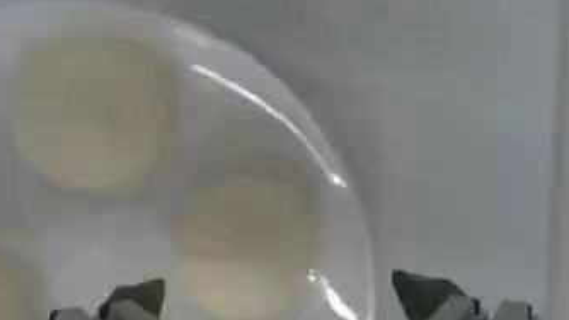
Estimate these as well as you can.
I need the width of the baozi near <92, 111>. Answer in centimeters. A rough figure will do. I'd put it at 8 cm.
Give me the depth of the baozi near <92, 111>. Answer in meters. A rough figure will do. Roughly 0.30 m from the viewpoint.
